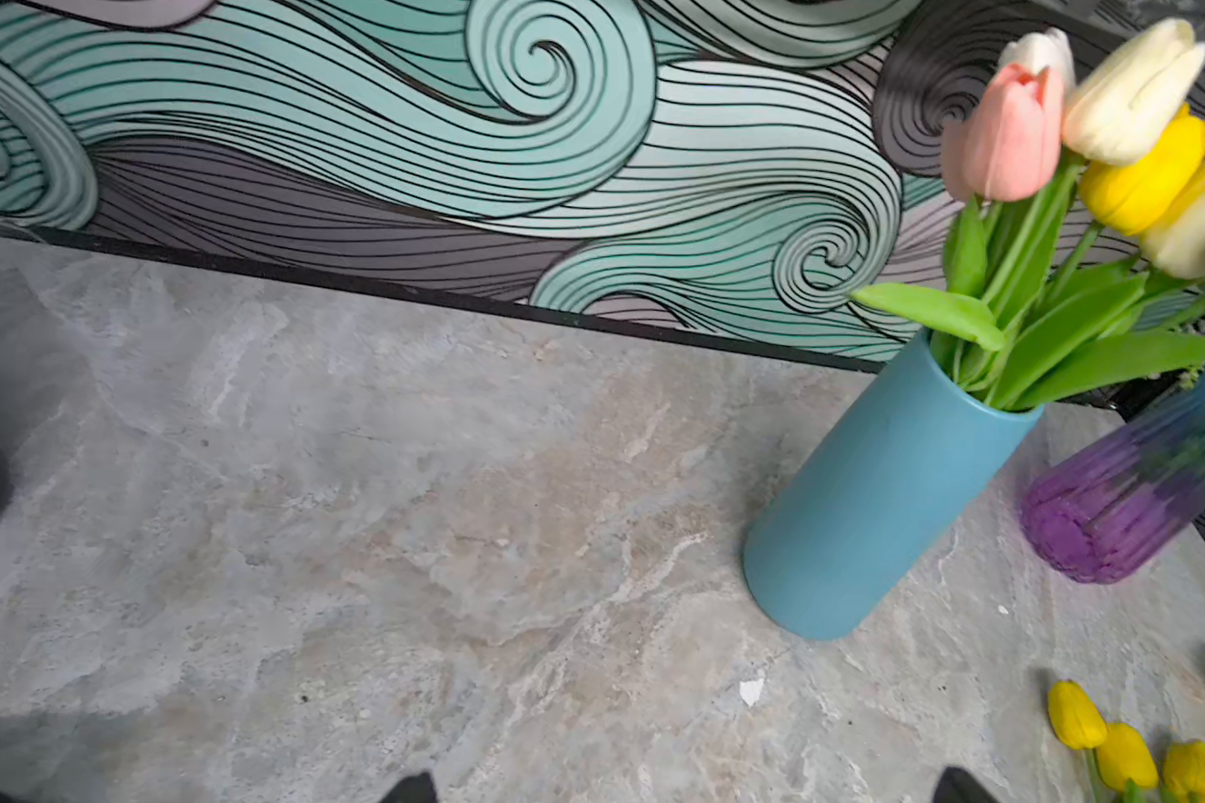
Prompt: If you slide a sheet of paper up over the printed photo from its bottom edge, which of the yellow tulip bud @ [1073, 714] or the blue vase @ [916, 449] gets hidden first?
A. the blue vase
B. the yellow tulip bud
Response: B

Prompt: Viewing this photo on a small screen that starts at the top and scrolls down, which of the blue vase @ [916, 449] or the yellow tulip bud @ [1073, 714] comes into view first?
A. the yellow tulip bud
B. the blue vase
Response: B

